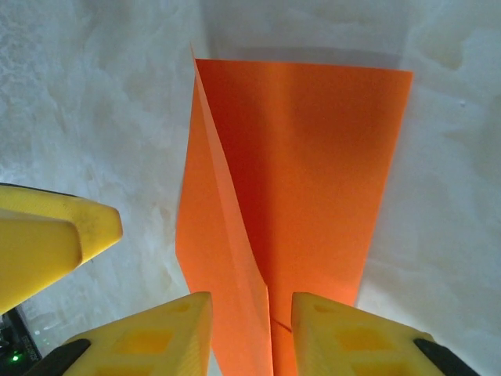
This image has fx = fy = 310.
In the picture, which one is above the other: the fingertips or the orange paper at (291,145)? The orange paper at (291,145)
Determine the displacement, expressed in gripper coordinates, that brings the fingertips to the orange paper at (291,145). Right 1.5cm; up 3.8cm; forward 4.3cm
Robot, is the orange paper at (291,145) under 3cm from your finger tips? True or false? False
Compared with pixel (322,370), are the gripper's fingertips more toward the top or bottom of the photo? Top
